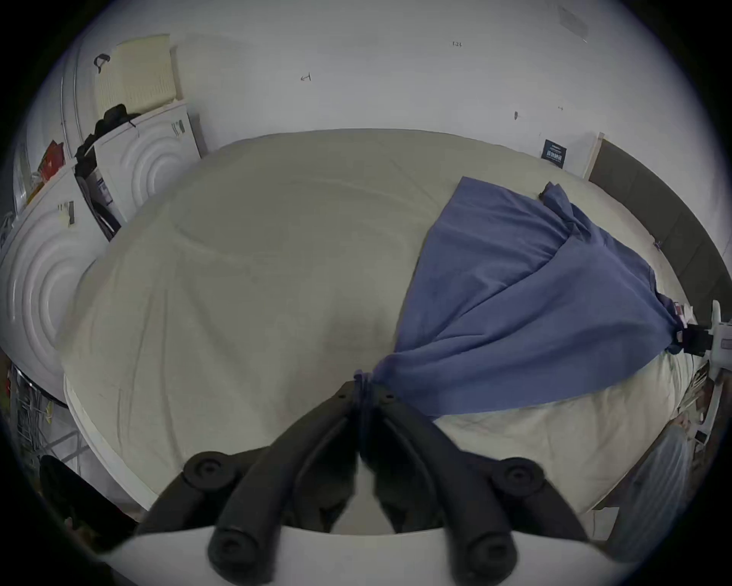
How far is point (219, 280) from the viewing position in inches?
7.83

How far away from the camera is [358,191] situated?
1.002ft

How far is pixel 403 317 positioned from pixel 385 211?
16.0 centimetres

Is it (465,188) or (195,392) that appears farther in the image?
(465,188)

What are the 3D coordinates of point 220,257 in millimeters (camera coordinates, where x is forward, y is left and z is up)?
(221, 177, 44)

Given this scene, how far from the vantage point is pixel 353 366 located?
149 millimetres

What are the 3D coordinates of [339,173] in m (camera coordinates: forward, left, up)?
(0.357, 0.051, 0.221)

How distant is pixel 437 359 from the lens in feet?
0.471

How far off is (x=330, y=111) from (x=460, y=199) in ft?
2.860

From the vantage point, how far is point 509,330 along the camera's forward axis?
159 mm

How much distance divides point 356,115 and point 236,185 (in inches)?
28.54

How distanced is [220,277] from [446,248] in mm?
247

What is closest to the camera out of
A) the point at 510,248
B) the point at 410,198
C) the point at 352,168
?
the point at 510,248

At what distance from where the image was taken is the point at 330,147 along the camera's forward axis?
0.503m

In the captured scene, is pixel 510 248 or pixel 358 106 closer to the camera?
pixel 510 248

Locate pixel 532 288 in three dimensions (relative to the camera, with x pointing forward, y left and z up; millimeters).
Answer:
(180, -170, 6)

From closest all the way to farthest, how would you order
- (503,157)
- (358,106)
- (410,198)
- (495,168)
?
(410,198) < (495,168) < (503,157) < (358,106)

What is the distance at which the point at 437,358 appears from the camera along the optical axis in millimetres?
144

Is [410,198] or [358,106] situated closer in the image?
[410,198]

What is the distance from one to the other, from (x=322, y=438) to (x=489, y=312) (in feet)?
0.538

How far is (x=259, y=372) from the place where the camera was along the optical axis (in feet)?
0.473

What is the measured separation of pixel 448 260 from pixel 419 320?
0.078 m

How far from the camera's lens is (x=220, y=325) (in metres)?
0.167
